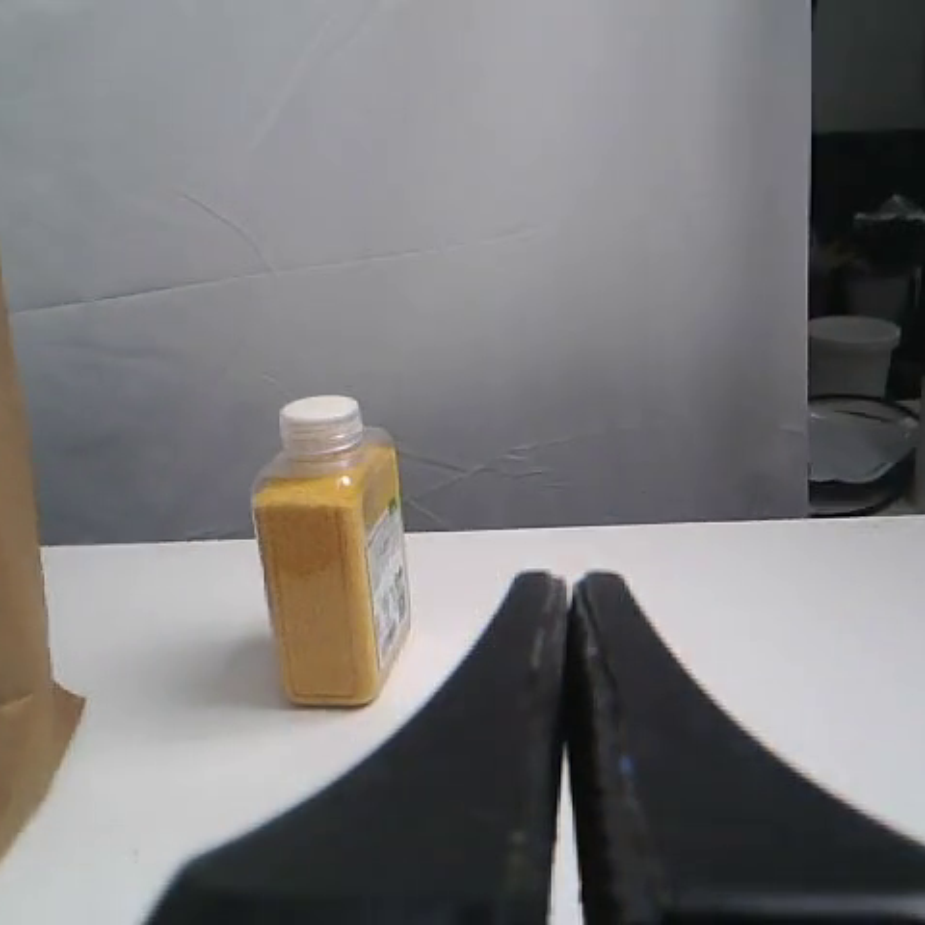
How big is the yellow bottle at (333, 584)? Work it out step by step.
True size ≈ 16.6 cm
Edges: (317, 398), (345, 709)
Size in the image = sqrt((345 - 317)^2 + (709 - 398)^2) = 312 px
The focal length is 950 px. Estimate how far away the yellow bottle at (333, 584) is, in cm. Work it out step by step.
Distance = focal length * true size / size in the image = 950 * 16.6 / 312 = 50.5 cm
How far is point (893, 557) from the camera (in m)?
0.645
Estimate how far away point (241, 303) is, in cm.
88.3
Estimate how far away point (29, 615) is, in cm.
43.0
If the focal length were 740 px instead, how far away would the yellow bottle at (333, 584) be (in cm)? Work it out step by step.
Distance = focal length * true size / size in the image = 740 * 16.6 / 312 = 39.4 cm
